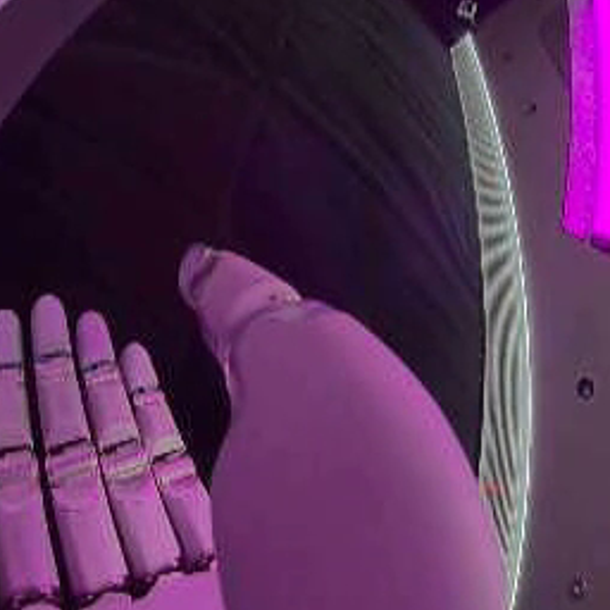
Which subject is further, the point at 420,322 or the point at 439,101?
the point at 439,101

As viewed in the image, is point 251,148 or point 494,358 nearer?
point 251,148

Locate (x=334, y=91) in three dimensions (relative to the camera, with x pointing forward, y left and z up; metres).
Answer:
(1.043, -0.117, 0.580)

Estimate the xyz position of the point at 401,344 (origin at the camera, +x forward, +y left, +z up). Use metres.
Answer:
(0.973, -0.295, -0.089)

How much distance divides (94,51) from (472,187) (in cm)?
164.9

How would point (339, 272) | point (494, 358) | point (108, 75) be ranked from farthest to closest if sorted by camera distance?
point (494, 358) → point (339, 272) → point (108, 75)

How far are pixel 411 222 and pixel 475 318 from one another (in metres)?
0.469

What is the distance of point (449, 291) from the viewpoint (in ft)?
3.942

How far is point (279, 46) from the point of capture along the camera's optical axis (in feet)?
3.112

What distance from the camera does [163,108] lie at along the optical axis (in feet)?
2.212

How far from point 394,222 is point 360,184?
0.157m

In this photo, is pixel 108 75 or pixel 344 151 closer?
pixel 108 75

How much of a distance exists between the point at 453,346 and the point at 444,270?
0.758 feet

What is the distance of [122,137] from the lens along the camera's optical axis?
603mm

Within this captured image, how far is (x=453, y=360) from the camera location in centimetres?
114.8

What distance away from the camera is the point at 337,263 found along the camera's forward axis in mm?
875

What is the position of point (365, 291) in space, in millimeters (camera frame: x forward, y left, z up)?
(921, -171, 32)

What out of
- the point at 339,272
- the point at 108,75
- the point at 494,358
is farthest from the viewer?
the point at 494,358

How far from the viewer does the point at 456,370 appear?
3.765 ft

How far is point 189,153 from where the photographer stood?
2.256ft

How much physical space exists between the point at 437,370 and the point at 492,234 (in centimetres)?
80.6

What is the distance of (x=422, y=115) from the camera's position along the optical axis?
139.8 cm

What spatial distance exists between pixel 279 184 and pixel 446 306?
728mm
